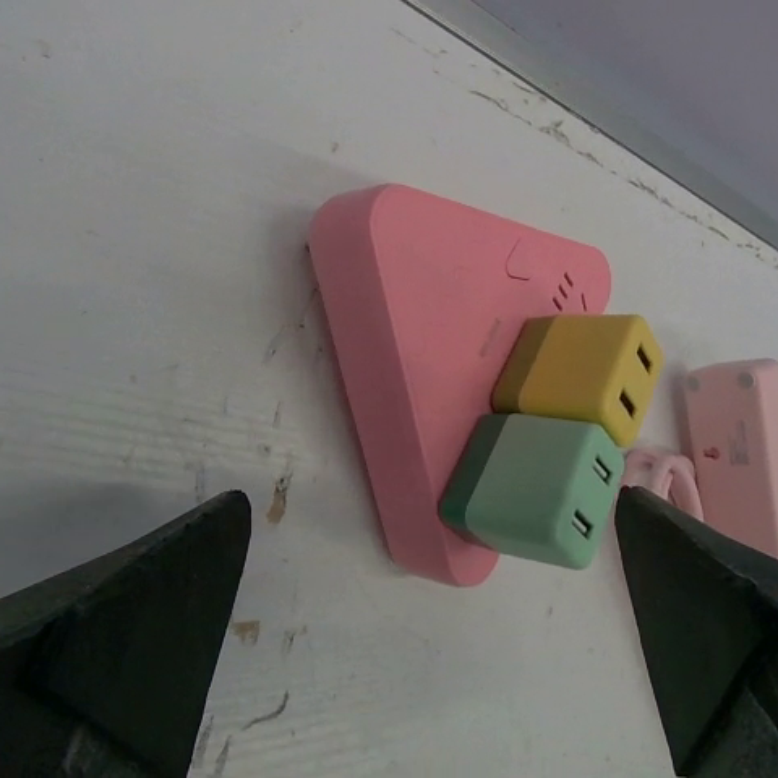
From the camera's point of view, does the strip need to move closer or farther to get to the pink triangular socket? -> closer
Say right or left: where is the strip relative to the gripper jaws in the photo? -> right
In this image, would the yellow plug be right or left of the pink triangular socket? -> right
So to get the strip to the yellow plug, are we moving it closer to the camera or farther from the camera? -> closer
